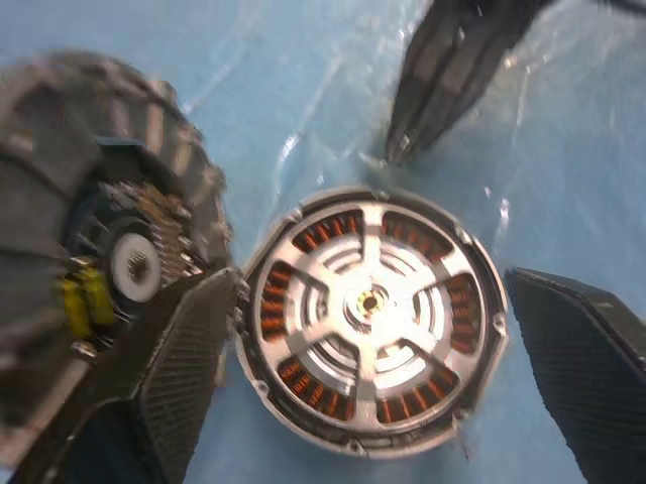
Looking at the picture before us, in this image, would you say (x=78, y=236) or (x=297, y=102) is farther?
(x=297, y=102)

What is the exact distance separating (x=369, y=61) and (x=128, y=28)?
0.157 m

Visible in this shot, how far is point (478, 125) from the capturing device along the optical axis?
0.221 metres

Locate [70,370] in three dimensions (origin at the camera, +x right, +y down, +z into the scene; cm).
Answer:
(-5.1, 2.6, 7.9)

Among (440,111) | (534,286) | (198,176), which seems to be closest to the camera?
(534,286)

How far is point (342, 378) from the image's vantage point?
0.137 meters

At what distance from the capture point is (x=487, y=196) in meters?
0.201

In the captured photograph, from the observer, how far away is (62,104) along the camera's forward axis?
7.5 centimetres

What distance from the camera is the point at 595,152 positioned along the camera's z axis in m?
0.213

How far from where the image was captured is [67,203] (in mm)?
78

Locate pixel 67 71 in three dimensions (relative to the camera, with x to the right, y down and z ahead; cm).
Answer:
(-4.9, -3.3, 7.4)

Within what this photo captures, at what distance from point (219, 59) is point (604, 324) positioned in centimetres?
24.2

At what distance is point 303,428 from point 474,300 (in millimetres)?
75

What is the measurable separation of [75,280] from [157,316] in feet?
0.083

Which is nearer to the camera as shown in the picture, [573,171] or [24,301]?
[24,301]

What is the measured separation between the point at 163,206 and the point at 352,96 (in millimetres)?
156

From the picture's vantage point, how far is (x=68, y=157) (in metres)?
0.077

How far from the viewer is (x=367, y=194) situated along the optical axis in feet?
0.523

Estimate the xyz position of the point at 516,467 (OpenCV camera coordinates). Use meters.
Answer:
(0.073, 0.085, 0.148)

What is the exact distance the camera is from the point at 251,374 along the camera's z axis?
133 mm

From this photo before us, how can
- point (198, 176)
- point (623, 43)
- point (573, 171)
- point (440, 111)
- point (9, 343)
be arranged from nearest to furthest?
1. point (9, 343)
2. point (198, 176)
3. point (440, 111)
4. point (573, 171)
5. point (623, 43)

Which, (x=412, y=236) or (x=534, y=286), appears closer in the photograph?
(x=534, y=286)

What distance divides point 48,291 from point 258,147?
0.504 feet
